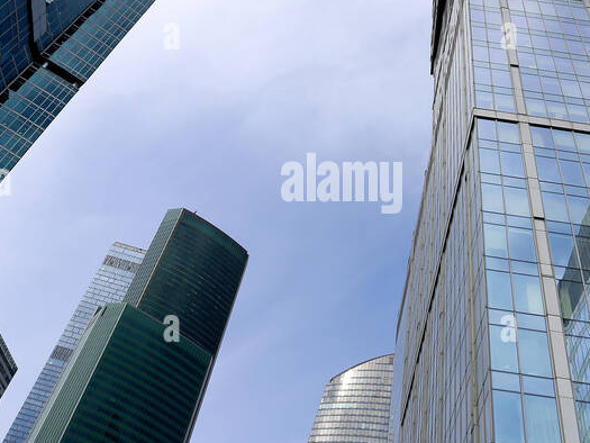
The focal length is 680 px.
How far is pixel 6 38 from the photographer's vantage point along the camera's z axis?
5869 cm

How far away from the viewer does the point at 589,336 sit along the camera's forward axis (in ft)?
101

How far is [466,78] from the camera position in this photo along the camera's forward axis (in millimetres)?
51174

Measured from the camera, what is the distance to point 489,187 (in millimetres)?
39379

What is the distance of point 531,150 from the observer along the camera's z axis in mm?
42128

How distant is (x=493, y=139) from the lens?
4320cm

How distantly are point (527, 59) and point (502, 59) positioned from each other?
2.00 meters

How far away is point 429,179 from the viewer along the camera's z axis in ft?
245

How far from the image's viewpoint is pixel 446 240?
169ft

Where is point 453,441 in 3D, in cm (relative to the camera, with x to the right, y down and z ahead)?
(874, 1195, 3621)

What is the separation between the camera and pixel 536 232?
3610 centimetres

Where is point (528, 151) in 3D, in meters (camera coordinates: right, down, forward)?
(14.87, -4.41, 42.01)

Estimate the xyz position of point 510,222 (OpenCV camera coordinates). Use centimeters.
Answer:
(1205, 5, 3686)
